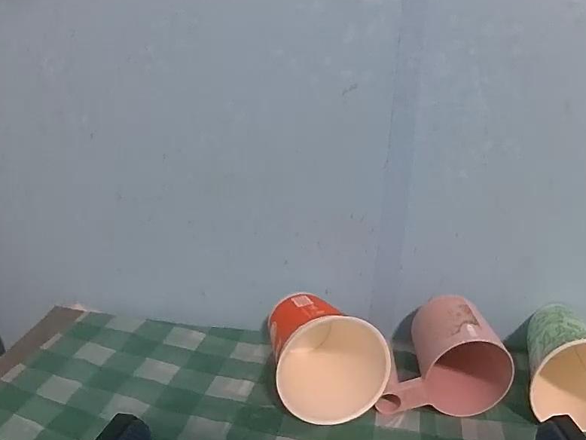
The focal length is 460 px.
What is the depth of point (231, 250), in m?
0.432
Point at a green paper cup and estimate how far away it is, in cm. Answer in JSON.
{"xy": [579, 374], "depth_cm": 38.1}
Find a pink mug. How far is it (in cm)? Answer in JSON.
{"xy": [466, 367], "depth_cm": 39.0}
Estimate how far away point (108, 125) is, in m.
0.386
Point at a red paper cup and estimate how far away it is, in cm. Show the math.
Position in the image: (333, 360)
Endpoints: (294, 415), (346, 314)
Size in the image = sqrt((346 - 294)^2 + (415 - 314)^2) = 114 px
True size: about 8.5 cm
Depth = focal length * true size / size in the image = 460 * 8.5 / 114 = 34.3 cm
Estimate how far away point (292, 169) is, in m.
0.402
